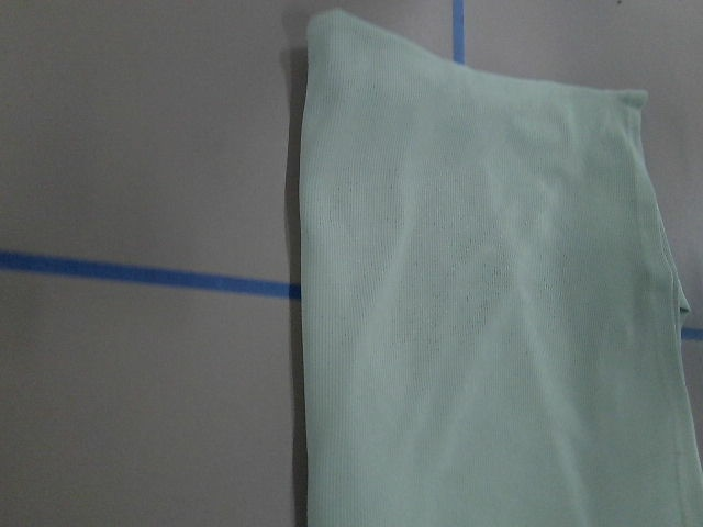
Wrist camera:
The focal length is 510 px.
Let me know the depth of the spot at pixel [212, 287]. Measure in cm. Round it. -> 29 cm from the camera.
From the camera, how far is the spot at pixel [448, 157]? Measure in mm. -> 361 mm from the camera.
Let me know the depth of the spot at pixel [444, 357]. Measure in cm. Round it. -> 34 cm or so.
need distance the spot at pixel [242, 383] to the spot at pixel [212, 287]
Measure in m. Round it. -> Around 0.06 m, point to point.
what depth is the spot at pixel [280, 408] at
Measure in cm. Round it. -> The spot at pixel [280, 408] sits about 29 cm away.
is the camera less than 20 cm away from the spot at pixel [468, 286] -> No
